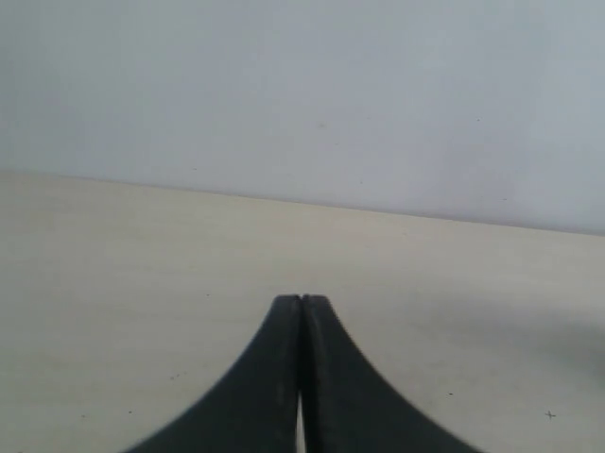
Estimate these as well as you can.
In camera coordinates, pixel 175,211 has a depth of 619 mm.
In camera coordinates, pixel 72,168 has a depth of 650 mm.
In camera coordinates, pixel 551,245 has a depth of 733 mm.
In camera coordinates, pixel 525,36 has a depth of 640 mm.
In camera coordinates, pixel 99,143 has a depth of 638 mm.
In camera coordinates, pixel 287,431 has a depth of 63 mm.
